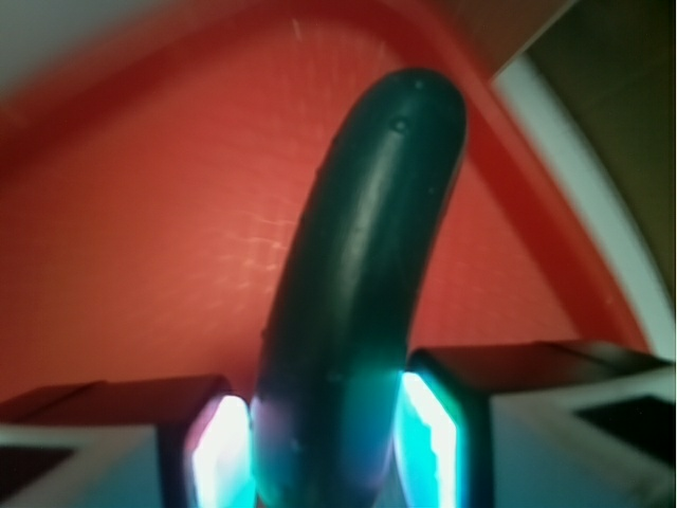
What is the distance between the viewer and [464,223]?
0.14 m

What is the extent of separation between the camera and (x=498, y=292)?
14.0 centimetres

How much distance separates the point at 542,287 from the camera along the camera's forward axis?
14.3 cm

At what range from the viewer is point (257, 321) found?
0.422ft

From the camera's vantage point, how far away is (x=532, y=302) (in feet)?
0.47

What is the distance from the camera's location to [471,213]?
0.14 meters

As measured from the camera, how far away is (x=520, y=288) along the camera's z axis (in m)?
0.14
